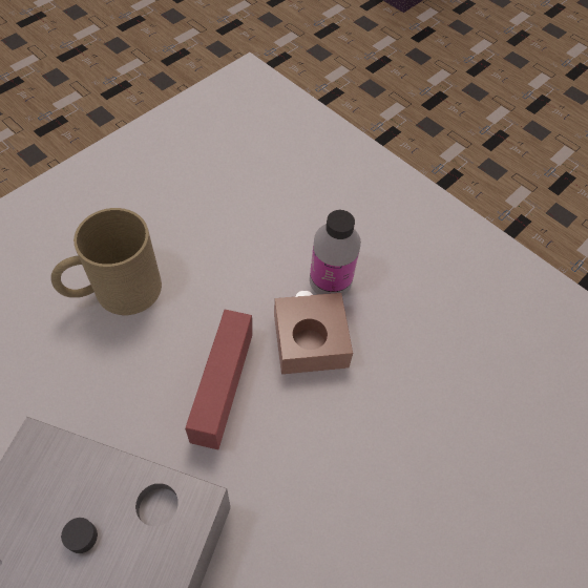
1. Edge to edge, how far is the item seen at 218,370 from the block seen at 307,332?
0.03 m
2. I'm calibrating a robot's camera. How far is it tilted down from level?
58°
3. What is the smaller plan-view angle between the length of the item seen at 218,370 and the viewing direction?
9°
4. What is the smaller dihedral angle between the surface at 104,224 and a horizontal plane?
90°
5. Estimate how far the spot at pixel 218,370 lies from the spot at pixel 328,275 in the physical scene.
0.17 m
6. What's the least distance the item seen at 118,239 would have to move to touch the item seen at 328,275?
0.18 m
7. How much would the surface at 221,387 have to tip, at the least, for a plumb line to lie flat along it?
90°
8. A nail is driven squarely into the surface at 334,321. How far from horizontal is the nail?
90°
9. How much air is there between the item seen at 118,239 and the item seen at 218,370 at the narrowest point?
0.09 m
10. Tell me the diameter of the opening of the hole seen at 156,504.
0.04 m
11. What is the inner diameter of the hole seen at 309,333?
0.04 m
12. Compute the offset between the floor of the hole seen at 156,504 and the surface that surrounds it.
0.02 m
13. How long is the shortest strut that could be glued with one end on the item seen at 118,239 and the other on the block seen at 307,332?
0.14 m
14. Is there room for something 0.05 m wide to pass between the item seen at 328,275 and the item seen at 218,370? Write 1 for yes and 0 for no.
1
